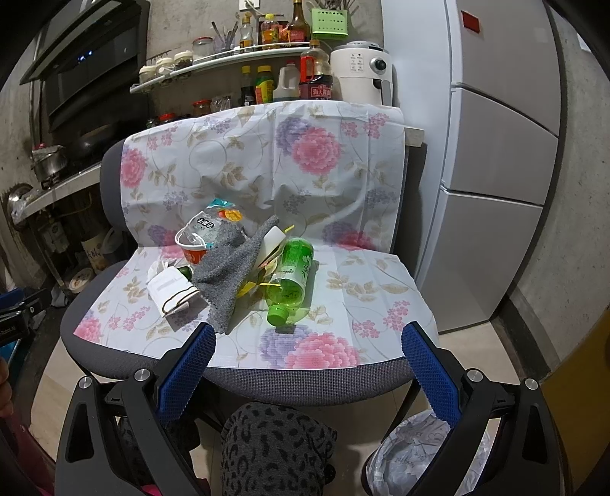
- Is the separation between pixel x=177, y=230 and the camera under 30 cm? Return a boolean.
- false
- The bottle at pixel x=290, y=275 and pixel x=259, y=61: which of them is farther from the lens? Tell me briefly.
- Pixel x=259, y=61 is deeper.
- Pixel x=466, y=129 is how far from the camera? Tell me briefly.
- It's about 38 cm away.
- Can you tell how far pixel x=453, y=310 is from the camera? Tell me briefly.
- About 75 cm.
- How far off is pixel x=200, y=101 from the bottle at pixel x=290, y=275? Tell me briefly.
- I'd say 85 cm.
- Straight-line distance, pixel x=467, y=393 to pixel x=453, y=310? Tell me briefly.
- About 87 cm, straight-line.
